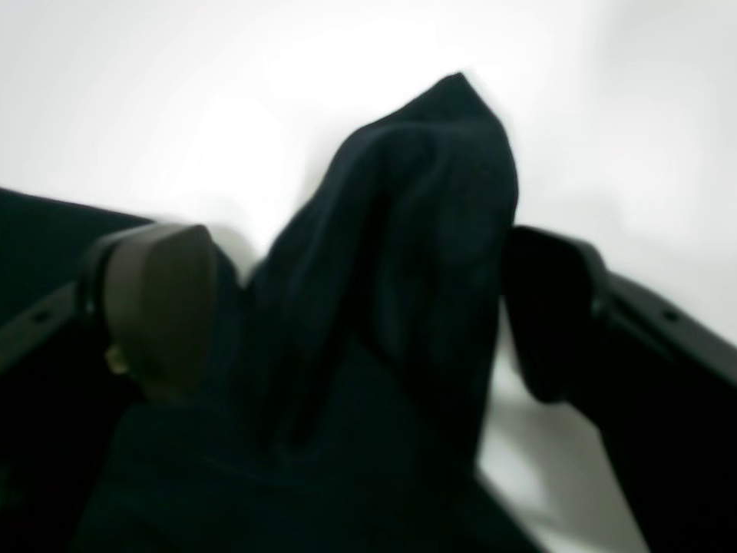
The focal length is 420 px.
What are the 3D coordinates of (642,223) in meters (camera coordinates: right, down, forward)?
(0.065, -0.013, 0.102)

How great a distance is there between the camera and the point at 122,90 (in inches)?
8.83

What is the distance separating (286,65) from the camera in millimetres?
169

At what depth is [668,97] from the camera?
0.104m

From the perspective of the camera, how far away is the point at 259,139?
0.168 m

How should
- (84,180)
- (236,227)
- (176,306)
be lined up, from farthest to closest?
(84,180)
(236,227)
(176,306)

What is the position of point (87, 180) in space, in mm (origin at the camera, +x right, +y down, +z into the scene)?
(-154, -53, 224)

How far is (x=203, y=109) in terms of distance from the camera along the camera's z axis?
0.189 meters

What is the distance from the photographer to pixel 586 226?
0.107m

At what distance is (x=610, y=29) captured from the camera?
115 mm

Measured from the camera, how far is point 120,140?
8.47 inches

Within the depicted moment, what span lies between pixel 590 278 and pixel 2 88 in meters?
0.421

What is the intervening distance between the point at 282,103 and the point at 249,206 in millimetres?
43

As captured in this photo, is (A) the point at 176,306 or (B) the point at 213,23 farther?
(B) the point at 213,23

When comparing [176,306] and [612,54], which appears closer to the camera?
[176,306]

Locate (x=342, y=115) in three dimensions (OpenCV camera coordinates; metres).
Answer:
(-0.010, -0.058, 0.151)

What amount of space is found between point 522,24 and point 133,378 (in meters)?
0.138

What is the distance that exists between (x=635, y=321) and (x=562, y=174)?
0.191 feet

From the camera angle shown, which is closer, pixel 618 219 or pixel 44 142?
pixel 618 219

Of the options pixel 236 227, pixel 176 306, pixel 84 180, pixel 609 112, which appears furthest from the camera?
pixel 84 180

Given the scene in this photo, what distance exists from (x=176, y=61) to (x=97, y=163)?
71 mm

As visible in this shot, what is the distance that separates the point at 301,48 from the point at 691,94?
131 millimetres

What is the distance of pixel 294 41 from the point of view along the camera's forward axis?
0.555ft
